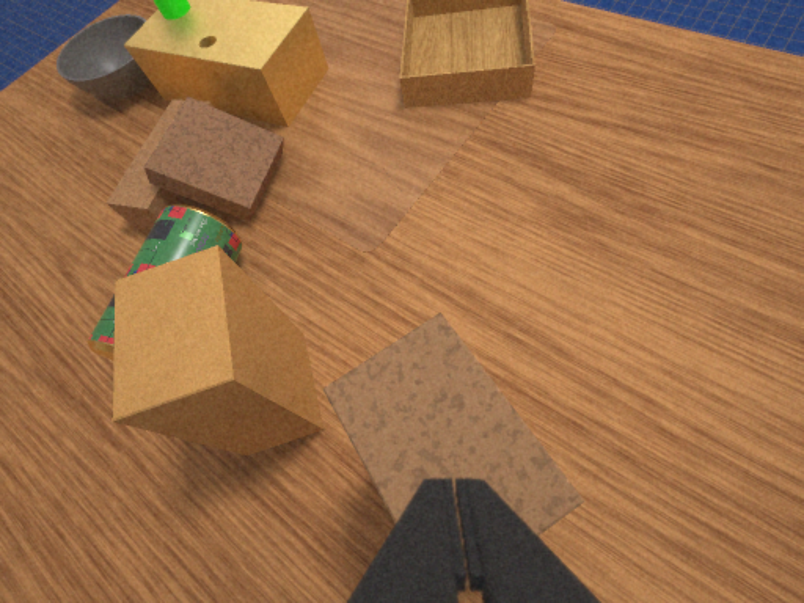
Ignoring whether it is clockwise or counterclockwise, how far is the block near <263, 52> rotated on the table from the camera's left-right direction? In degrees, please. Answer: 24°
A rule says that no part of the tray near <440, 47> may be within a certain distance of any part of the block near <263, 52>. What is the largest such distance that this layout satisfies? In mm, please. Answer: 89 mm
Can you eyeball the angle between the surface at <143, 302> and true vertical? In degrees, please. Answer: 90°
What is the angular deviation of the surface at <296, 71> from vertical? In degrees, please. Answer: 0°
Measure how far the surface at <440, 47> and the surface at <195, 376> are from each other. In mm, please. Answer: 427 mm
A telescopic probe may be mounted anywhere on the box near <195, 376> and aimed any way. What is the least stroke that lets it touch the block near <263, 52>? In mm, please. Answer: 235 mm
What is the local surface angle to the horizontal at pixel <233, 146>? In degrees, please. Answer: 28°
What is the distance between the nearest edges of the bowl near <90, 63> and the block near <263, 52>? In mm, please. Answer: 8 mm
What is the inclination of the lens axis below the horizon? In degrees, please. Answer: 63°
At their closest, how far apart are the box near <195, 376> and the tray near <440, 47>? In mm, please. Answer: 251 mm
